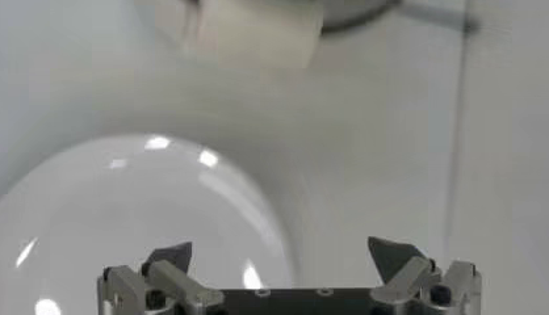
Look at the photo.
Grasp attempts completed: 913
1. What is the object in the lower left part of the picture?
A shiny round dish
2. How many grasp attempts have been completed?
913 grasp attempts
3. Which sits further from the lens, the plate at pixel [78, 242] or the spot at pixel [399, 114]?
the spot at pixel [399, 114]
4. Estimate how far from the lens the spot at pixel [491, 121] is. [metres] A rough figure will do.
0.50m
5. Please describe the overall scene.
A two-fingered gripper extends into view from the bottom edge, above a pale surface. A glossy round dish lies to one side, and a blurred pale object rests beside a dark-rimmed round item at the top. A thin line runs down the surface on the right.
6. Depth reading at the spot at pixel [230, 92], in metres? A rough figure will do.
0.47m
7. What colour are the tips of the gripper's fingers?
The tips of the gripper's fingers are dark grey.
